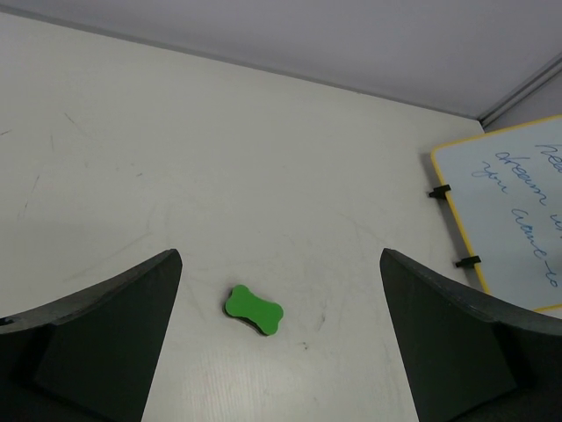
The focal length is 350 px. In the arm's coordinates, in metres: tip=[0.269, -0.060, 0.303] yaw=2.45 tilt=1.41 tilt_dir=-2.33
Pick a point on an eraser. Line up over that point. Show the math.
Eraser: at (253, 309)
Going straight down, the gripper lands at: (184, 348)
Error right in the image ≈ 0.076 m
Error up in the image ≈ 0.048 m
Image right, in the arm's axes = (cos(yaw), sin(yaw)) = (cos(2.45), sin(2.45)) = (-0.770, 0.638)
Image up, in the arm's axes = (-sin(yaw), cos(yaw)) = (-0.638, -0.770)
Move = error right × image right + error up × image up = 0.076 × (-0.770, 0.638) + 0.048 × (-0.638, -0.770) = (-0.089, 0.012) m
New position = tip + move = (0.269, -0.060) + (-0.089, 0.012) = (0.180, -0.048) m
Distance to move = √((-0.089)² + 0.012²) = 0.090 m
Lined up before the move (within 0.02 m)? 0.090 ≥ 0.02, so no
